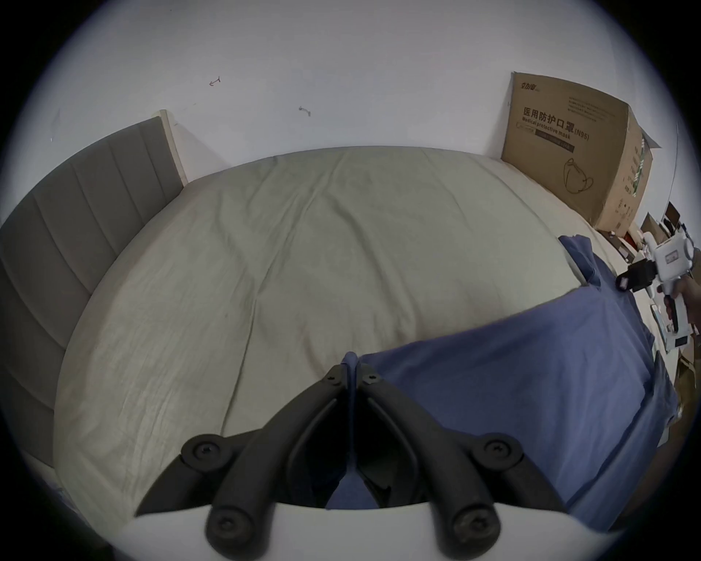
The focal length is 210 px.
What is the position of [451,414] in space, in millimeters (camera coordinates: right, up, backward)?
(78, -103, -127)

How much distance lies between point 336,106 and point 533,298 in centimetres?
82.9

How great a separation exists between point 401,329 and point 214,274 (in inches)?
9.35

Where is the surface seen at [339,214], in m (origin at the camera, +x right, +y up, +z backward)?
(-0.018, 0.104, -0.312)

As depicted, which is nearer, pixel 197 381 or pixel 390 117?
pixel 197 381

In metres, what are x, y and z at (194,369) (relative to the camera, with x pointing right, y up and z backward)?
(-0.150, -0.085, -0.151)

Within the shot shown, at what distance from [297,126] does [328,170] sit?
371mm

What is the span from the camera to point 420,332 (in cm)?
17.2

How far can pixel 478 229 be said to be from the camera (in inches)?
10.95

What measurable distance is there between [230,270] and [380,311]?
0.634 ft

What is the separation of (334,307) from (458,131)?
95.7 centimetres

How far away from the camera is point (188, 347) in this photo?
0.544 feet

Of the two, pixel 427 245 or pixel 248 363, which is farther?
pixel 427 245

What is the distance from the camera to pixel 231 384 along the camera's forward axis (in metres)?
0.14

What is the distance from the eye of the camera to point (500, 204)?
348mm

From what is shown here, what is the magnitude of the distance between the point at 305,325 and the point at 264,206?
27.9 cm

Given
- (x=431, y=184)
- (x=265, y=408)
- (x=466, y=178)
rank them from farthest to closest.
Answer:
(x=466, y=178)
(x=431, y=184)
(x=265, y=408)

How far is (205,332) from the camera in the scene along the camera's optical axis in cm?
17.8

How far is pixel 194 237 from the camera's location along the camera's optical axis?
1.017ft

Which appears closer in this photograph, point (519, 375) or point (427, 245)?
point (519, 375)

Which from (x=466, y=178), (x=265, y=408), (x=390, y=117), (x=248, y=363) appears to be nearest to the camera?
(x=265, y=408)

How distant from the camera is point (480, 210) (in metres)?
0.32

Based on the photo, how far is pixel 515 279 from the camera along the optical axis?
0.679ft
